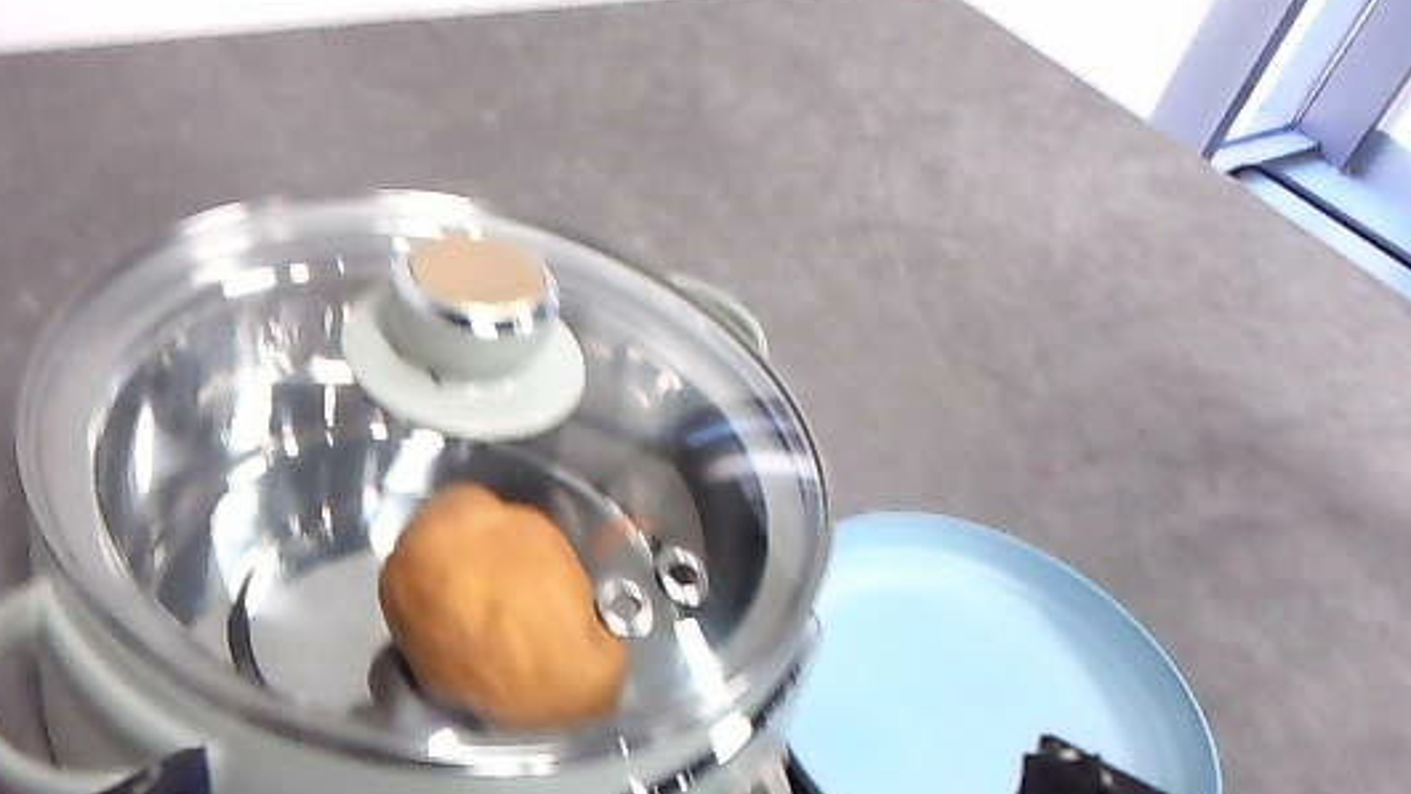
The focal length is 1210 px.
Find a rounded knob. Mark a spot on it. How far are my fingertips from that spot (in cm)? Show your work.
Where the fingertips would meet: at (620, 781), depth ≈ 13.3 cm
Rounded knob: at (475, 321), depth ≈ 32.1 cm
Ahead = object depth - fingertip depth = 32.1 - 13.3 = 18.8 cm
Right of the fingertips ≈ -3.9 cm
Down from the fingertips ≈ -8.4 cm
Distance = √(ahead² + right² + down²) = √(18.8² + (-3.9)² + (-8.4)²) = 21.0 cm
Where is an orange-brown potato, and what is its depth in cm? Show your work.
Pixel: (485, 590)
Edges: (411, 664), (581, 570)
Span in pixels = √((581 - 411)² + (664 - 570)²) = 194 px
True span ≈ 6.3 cm
Distance = focal length × true span / span in pixels = 1210 × 6.3 / 194 = 39.3 cm
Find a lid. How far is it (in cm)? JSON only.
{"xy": [256, 400], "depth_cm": 42.8}
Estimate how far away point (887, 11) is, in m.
1.073
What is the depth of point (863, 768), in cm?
48.1
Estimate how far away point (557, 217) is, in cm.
72.7
